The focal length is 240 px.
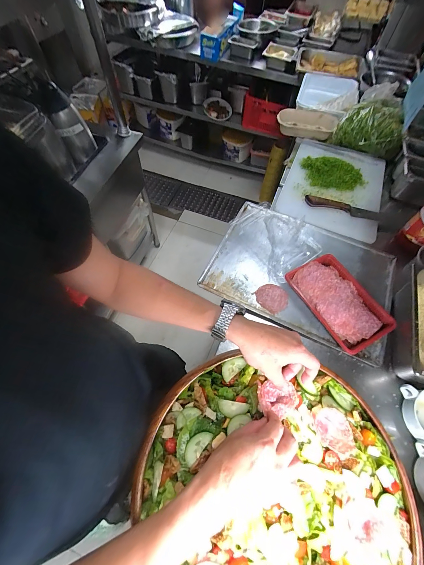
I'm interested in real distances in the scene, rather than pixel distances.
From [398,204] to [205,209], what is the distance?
1.43 meters

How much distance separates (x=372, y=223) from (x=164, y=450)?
77.8cm

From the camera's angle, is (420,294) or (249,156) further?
(249,156)

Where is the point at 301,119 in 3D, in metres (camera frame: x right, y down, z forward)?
(0.366, -0.668, 0.989)

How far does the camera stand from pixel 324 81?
1.11 meters

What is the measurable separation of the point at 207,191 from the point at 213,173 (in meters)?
0.31

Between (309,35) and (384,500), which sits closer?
(384,500)

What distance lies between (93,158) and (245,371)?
108.1cm

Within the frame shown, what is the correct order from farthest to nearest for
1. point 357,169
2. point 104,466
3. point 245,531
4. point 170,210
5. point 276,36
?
point 170,210 > point 276,36 > point 357,169 > point 245,531 > point 104,466

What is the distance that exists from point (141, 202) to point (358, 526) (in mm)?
1444

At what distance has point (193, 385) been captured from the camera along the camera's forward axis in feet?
1.30

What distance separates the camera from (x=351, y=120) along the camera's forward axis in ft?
2.86

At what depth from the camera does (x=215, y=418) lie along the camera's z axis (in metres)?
0.36

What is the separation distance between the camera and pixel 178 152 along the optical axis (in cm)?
215.8

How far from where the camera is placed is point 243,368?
0.40 m

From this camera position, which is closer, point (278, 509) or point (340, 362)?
point (278, 509)

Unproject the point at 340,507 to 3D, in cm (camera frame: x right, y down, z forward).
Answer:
(16.5, 29.0, 31.1)

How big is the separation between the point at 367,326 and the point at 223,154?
188.5 centimetres

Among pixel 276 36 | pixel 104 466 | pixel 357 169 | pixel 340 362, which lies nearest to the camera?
pixel 104 466

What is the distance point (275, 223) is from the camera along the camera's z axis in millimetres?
725

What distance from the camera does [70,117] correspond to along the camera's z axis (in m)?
0.91

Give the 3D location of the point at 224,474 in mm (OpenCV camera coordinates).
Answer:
(14, 216, 272)

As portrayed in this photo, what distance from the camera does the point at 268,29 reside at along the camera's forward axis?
57.85 inches
